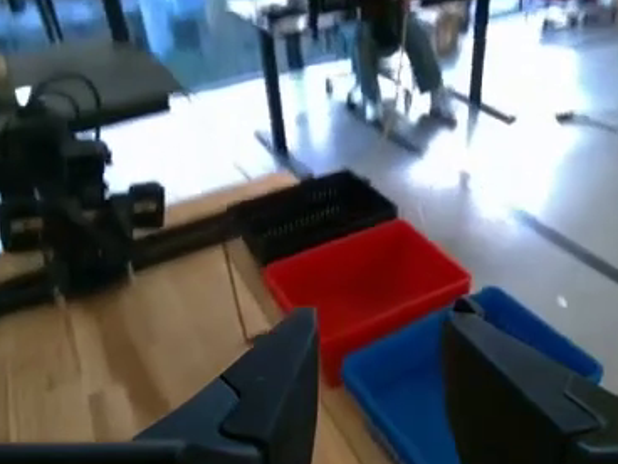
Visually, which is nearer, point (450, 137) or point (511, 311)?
point (511, 311)

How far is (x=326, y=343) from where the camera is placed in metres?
0.421

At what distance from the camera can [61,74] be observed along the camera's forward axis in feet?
4.159

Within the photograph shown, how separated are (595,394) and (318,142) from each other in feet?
9.549

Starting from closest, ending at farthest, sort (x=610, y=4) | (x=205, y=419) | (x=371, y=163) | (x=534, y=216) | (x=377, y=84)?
(x=205, y=419), (x=534, y=216), (x=371, y=163), (x=377, y=84), (x=610, y=4)

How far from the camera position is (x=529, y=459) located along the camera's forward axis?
0.221 ft

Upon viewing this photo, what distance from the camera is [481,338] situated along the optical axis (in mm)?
87

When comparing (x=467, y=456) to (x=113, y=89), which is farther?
(x=113, y=89)

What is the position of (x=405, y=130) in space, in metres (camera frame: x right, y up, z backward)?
(0.534, 0.559, -2.980)

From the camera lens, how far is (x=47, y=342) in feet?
2.447

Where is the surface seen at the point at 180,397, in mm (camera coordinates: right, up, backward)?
(-153, -197, -653)

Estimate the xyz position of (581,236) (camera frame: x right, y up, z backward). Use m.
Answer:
(1.095, -0.017, -2.134)

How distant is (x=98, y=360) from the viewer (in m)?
0.712

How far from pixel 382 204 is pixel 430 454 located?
0.272 m

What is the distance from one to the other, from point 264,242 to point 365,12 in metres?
1.952

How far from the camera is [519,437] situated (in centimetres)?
7.0

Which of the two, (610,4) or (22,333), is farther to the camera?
(610,4)

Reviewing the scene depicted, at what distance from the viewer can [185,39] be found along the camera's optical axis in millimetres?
3260

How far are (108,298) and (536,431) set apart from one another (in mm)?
816

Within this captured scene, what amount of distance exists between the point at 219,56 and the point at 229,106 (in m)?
0.343

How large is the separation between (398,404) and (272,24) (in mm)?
2146

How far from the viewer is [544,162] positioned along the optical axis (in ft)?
8.573

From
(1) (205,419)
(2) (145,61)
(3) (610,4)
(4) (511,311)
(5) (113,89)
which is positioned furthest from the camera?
(3) (610,4)
